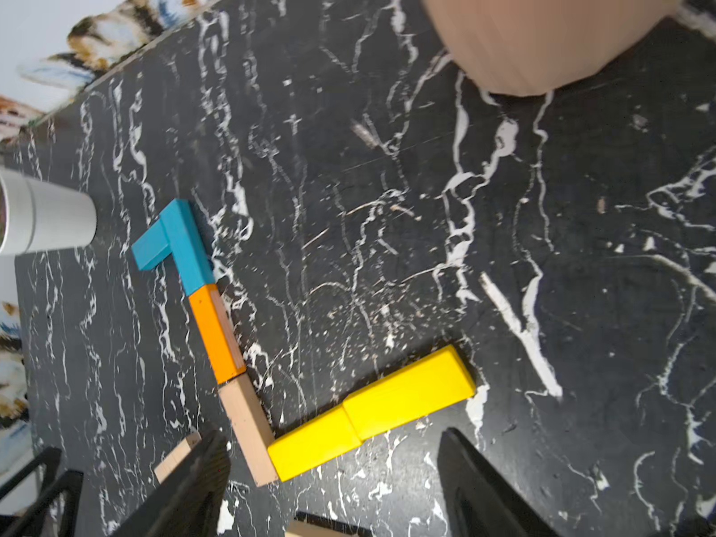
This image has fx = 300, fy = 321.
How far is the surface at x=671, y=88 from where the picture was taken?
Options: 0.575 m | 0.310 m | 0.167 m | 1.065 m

0.167 m

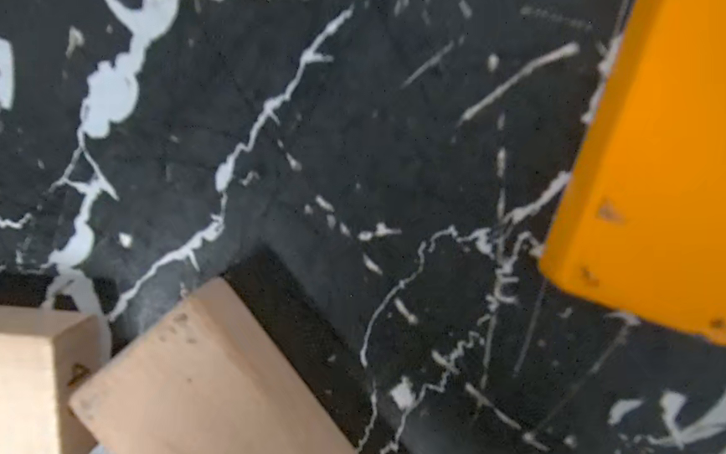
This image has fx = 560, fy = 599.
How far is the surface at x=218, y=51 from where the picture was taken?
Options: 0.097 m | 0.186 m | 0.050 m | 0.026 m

0.097 m

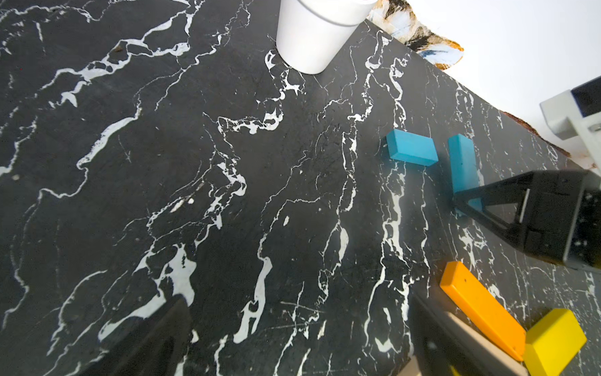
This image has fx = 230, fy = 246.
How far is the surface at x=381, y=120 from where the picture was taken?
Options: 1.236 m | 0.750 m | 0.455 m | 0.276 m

0.276 m

